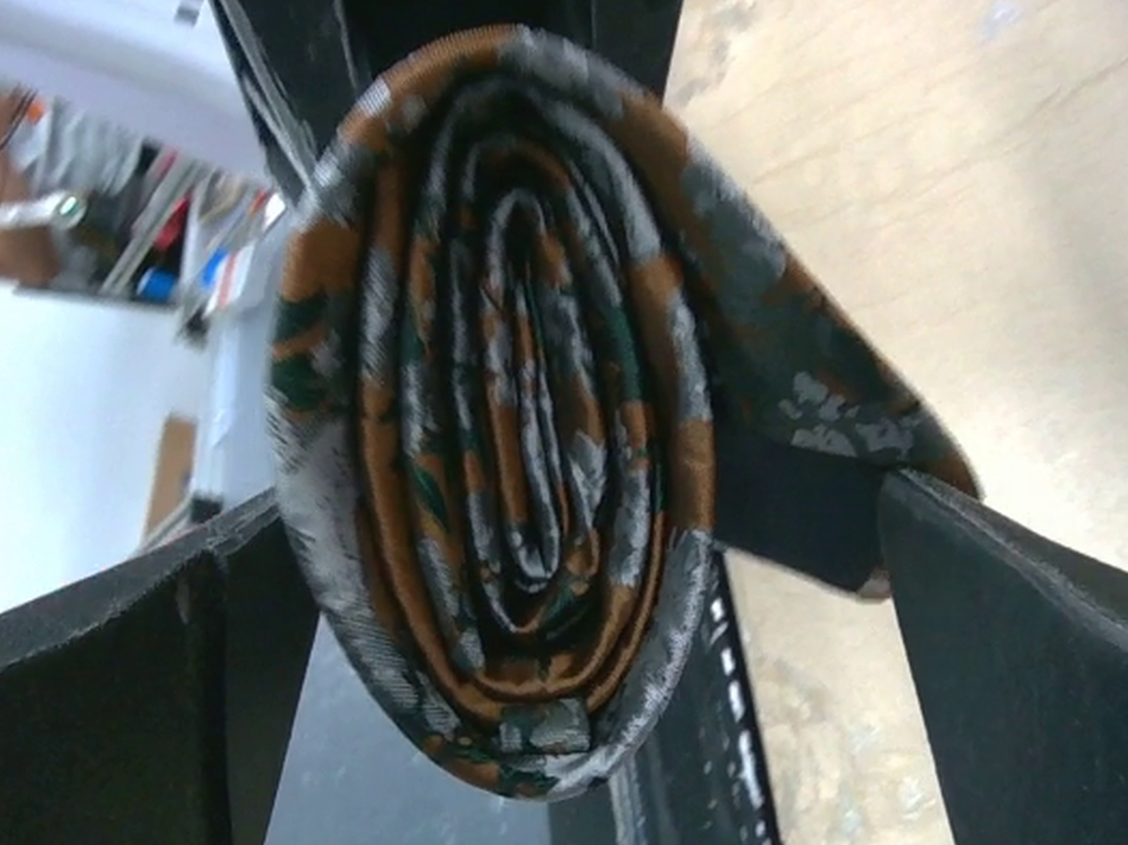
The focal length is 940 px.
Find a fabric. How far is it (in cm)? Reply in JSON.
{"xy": [550, 305], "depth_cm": 14.4}
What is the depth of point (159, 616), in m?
0.093
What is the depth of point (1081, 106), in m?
0.313
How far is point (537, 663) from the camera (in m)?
0.141
